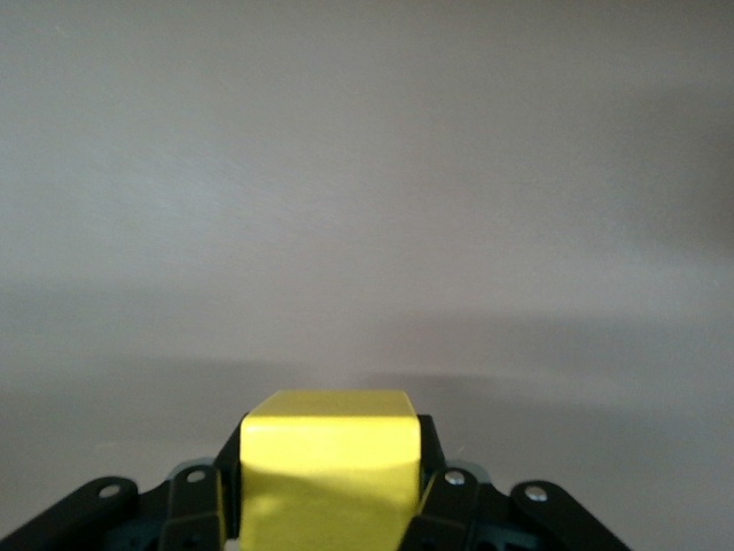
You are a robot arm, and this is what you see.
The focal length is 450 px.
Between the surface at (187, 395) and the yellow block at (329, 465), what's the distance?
about 0.174 meters
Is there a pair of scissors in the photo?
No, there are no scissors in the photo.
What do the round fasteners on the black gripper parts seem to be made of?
They seem to be made of silvery metal.
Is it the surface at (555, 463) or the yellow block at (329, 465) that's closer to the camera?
the yellow block at (329, 465)
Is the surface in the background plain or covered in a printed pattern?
The background surface is plain, with only soft shading across it.
